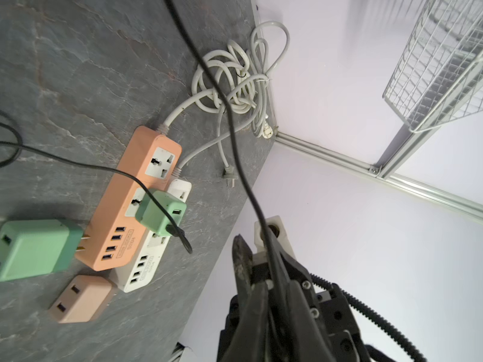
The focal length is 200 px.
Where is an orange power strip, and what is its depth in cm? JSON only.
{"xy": [152, 154], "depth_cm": 23.7}
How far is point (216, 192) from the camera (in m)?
0.47
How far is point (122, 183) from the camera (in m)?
0.23
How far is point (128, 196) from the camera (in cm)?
22.8
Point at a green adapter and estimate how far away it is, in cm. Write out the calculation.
Position in the image: (35, 245)
Edges: (32, 220), (34, 275)
Span in pixels = √((34 - 32)² + (275 - 220)²) = 55 px
Physical span ≈ 4.5 cm
Distance = focal length · physical span / span in pixels = 200 · 4.5 / 55 = 16.4 cm
